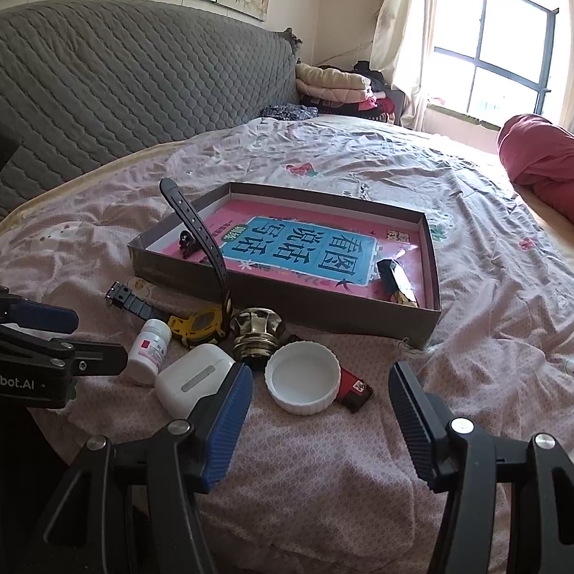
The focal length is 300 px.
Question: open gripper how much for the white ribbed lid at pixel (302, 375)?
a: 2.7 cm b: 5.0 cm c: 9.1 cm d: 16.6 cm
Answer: b

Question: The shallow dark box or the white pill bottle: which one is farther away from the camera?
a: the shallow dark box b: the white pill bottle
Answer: a

